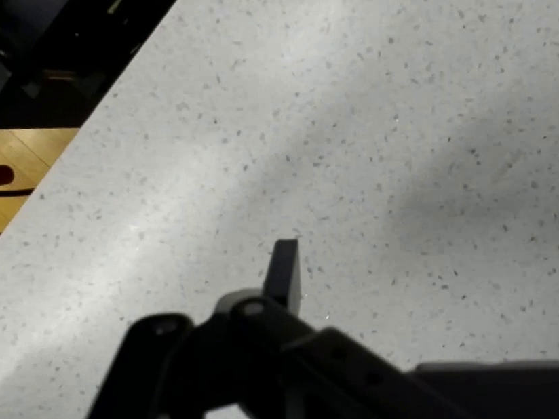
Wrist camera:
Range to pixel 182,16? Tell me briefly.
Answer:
The camera is 22.8 centimeters from pixel 182,16.
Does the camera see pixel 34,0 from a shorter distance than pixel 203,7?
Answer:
no
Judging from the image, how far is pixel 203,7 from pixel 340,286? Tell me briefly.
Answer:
roughly 14.1 centimeters
